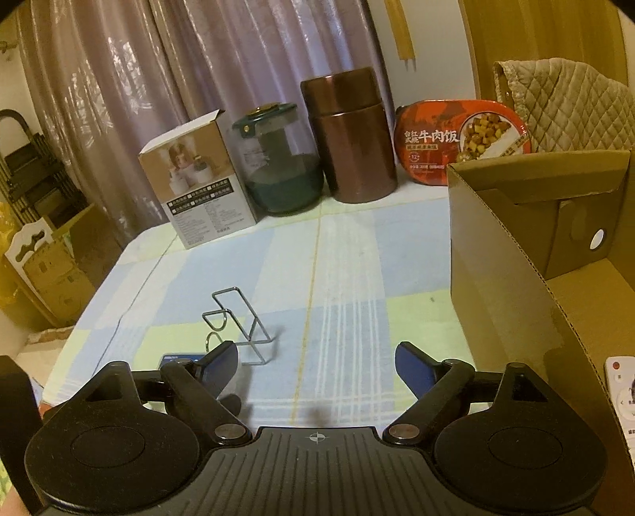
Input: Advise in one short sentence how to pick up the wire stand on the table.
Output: Close the jaws gently around one of its thin metal bars and lift slowly so that it doesn't bend or slip.
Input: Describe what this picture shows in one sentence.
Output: A black two-jawed gripper reaches toward a table with a pastel checked cloth, holding a small wire stand, a printed box, a jar with a green lid, a brown canister, a red food package and an open cardboard box.
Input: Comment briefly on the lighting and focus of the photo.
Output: The scene is lit well enough to see the objects clearly, though the image is a little soft.
Input: Next: depth of the spot at pixel [221, 83] minus depth of the spot at pixel [483, 279].
Output: 35 in.
